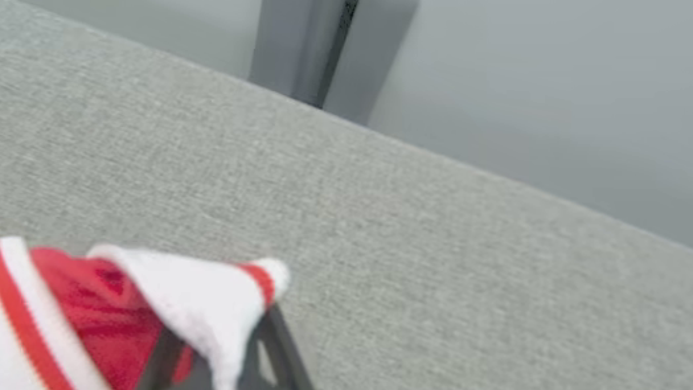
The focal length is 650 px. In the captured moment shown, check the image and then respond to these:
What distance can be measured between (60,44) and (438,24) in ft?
1.027

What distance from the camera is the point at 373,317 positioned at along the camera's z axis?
0.614 ft

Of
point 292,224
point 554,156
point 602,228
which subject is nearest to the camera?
point 292,224

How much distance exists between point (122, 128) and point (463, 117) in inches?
14.74

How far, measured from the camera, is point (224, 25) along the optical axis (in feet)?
1.760

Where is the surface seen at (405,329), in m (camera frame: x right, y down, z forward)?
(0.016, 0.038, 0.187)

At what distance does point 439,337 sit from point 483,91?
365mm

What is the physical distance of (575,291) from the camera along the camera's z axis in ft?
0.711

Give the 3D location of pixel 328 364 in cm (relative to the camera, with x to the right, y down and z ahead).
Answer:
(-0.5, 4.5, 17.3)

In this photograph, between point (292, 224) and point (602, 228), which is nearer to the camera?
point (292, 224)

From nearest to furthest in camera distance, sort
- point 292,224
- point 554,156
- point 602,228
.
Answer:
1. point 292,224
2. point 602,228
3. point 554,156

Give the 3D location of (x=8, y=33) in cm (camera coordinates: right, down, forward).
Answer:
(-12.7, -6.2, 23.5)

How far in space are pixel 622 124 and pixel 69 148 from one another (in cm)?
42.4

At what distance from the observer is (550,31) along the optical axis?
1.553ft

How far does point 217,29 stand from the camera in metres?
0.542

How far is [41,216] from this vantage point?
7.05 inches

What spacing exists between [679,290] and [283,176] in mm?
135

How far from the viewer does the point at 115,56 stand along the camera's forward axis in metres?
0.241

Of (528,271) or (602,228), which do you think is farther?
(602,228)

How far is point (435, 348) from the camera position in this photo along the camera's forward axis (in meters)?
0.186

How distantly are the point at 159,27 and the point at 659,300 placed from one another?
0.455 metres

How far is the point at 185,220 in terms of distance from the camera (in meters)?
0.193
